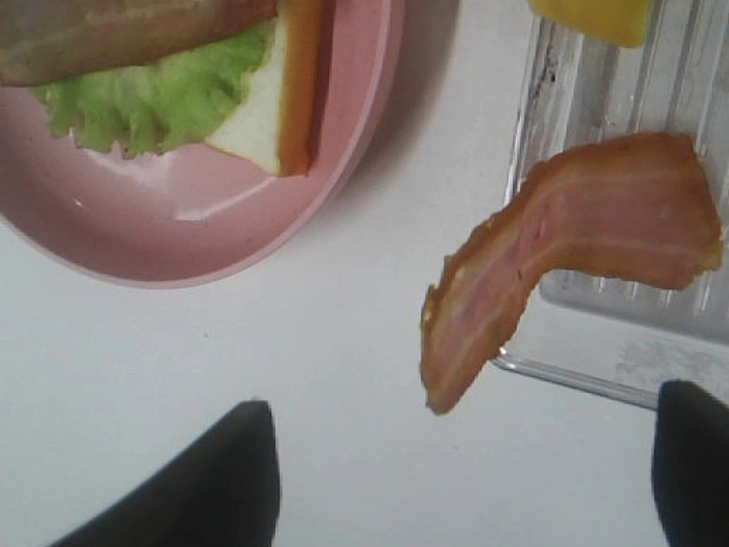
Input: lateral delta fingertips to the plate located at (x=187, y=216)
(Unit: millimetres) Digits only. Positive means right.
Output: -102
Input: Along the tool's pointing axis, how far past the tip is the plate located at (x=187, y=216) in millimetres? Digits only.
Output: 170
Input: Along the tool's pointing axis, how far past the tip is the bacon strip located at (x=623, y=209) in millimetres? Digits only.
Output: 113
Input: Q: lateral offset of the bacon strip located at (x=623, y=209) from the end effector's fingertips. (Unit: millimetres) Digits only. Use signs: + is right.
Output: 57
